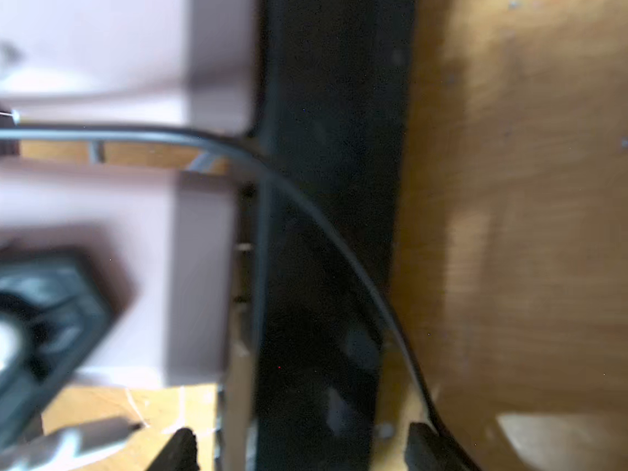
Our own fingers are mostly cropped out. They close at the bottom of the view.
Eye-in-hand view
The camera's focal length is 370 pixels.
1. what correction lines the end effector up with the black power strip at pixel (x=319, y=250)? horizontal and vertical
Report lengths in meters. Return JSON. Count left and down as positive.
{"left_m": -0.001, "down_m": -0.045}
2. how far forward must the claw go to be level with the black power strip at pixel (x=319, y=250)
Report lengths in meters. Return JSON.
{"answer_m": 0.017}
